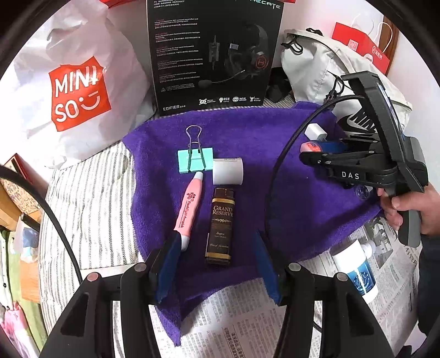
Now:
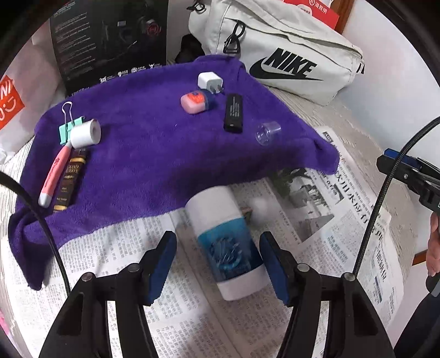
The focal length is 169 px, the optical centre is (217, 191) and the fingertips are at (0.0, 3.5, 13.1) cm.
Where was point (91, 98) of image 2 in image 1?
[207, 124]
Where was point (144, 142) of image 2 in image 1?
[286, 190]
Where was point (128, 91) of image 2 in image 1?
[246, 126]
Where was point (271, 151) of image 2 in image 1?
[369, 207]
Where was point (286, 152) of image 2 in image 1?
[375, 207]
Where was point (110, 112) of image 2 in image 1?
[233, 147]
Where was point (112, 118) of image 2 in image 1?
[240, 154]
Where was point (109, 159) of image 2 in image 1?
[258, 203]
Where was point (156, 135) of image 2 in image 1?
[294, 186]
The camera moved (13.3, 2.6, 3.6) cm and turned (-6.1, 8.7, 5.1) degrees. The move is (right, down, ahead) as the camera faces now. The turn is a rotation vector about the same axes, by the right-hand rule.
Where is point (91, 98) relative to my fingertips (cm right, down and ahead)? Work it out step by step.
Match in image 1: (207, 124)
Lens distortion: too large to triangulate
Depth: about 17.3 cm
Right of the camera: about -18.9 cm
Down from the camera: about -14.0 cm
From the fingertips = (right, down, depth) - fingertips = (-18.9, -14.0, 17.3) - (0.0, 3.5, 13.1) = (-18.9, -17.5, 4.2) cm
Would the fingertips close on that exact spot? no
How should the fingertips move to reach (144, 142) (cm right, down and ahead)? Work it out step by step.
Match in image 1: (286, 190)
Lens distortion: too large to triangulate
Depth: about 16.5 cm
Right of the camera: about -7.9 cm
Down from the camera: about -5.3 cm
From the fingertips = (right, down, depth) - fingertips = (-7.9, -5.3, 16.5) - (0.0, 3.5, 13.1) = (-7.9, -8.8, 3.4) cm
Would the fingertips close on that exact spot? no
